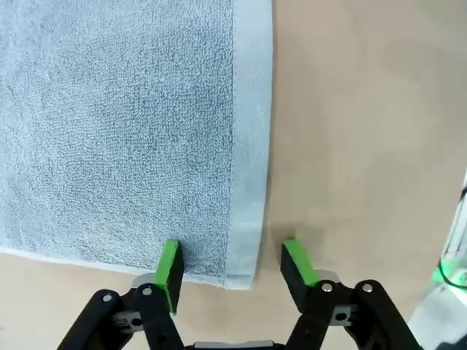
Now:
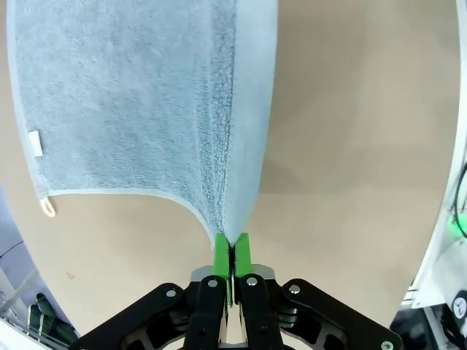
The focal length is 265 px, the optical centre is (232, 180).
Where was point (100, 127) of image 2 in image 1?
out of view
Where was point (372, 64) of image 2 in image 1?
[354, 88]
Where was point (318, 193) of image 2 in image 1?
[263, 280]
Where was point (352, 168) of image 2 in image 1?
[314, 246]
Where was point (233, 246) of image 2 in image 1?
on the gripper
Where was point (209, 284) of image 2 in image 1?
on the gripper
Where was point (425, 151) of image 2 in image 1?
[422, 215]
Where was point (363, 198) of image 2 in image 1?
hidden
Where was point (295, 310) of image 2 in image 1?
on the gripper
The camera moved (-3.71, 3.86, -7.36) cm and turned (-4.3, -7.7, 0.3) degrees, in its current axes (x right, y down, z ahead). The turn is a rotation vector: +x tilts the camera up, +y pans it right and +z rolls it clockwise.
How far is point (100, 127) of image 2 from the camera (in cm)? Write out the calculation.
Same point in image 1: out of view, so can't triangulate
Depth by eye ≈ 23.9 cm
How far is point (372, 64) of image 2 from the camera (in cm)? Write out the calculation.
Same point in image 1: (354, 88)
Lens distortion: too large to triangulate
Depth by eye ≈ 17.8 cm
